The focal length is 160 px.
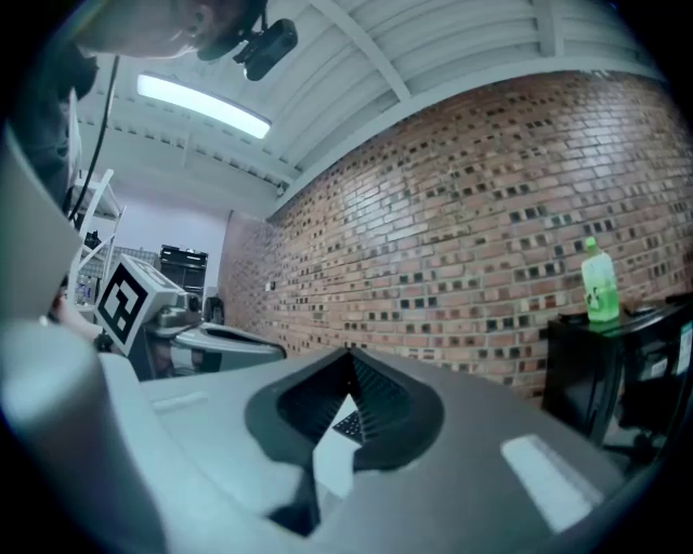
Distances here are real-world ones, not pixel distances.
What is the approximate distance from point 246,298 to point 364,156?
8.764 feet

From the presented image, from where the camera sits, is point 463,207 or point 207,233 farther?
point 207,233

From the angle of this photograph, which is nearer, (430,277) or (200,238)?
(430,277)

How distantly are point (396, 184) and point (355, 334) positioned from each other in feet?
3.135

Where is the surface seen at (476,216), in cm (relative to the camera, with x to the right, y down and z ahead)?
(57.9, -24.4, 60.9)

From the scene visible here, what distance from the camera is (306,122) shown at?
1.366 meters

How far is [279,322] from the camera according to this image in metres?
1.570

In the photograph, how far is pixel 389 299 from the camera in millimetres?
844

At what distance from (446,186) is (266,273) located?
208.6cm

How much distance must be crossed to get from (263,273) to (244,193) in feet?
3.837

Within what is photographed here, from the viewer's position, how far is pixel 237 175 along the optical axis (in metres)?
1.836

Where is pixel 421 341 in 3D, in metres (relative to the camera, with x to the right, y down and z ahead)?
(0.341, 0.332, 0.694)

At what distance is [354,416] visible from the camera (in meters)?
0.484

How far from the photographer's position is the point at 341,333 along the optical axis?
1.018 metres

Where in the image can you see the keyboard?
(347, 425)

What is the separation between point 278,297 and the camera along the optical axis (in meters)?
1.665

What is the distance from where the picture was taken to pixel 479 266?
0.585 meters

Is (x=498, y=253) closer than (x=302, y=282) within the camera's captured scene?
Yes
